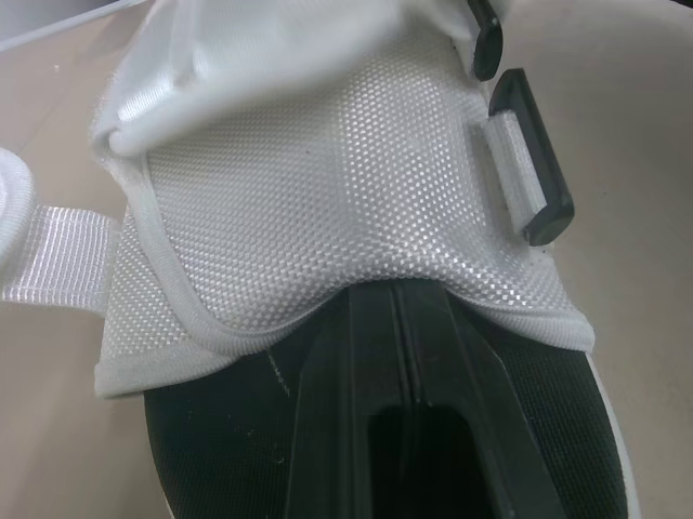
From where this photo was taken, how far away is the point at (440, 91)? 0.093 m
What distance is there between the point at (355, 362) and the point at (178, 434)? 0.051 m
distance the point at (144, 389) and the point at (440, 91) 0.093 m
Tell me how far into the scene the point at (152, 444) sits, measured from the camera. 0.094 m
The point at (574, 323) is how far from the camera? 0.088 m
